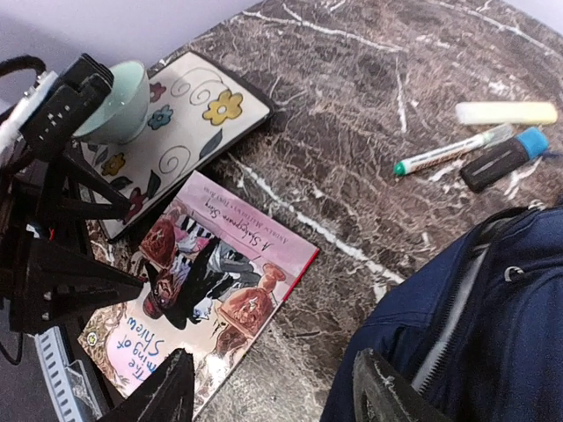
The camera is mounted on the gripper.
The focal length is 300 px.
What's the distance from the claw tips to the yellow marker at <506, 113>? Measure in cm. -> roughly 29.6 centimetres
What's the distance from the claw tips to the black-and-blue marker at <506, 158>? Measure in cm. -> roughly 24.4 centimetres
What's the distance from the claw tips to the green-capped pen at <449, 154>? Measure in cm. -> roughly 22.0 centimetres
What's the distance from the claw tips to the flowered tray at <177, 123>? Measure in cm. -> roughly 29.4 centimetres
What's the distance from the claw tips to the bare marble at <274, 396>? Measure in cm. -> roughly 12.1 centimetres
What's the distance from the claw tips to the book at <212, 291>? Measure in cm. -> roughly 13.8 centimetres
